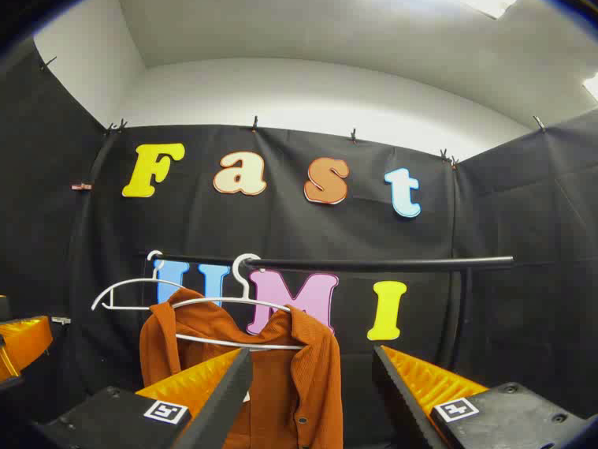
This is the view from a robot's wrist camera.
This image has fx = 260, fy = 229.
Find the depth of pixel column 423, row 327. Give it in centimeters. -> 95.5 cm
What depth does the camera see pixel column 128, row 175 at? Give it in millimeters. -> 986 mm
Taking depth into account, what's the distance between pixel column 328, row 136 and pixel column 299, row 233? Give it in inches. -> 24.5 in
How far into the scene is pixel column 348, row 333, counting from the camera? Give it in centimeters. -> 91.3 cm
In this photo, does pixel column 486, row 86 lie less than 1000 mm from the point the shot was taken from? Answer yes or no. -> no
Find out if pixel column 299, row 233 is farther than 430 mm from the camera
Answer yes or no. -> yes
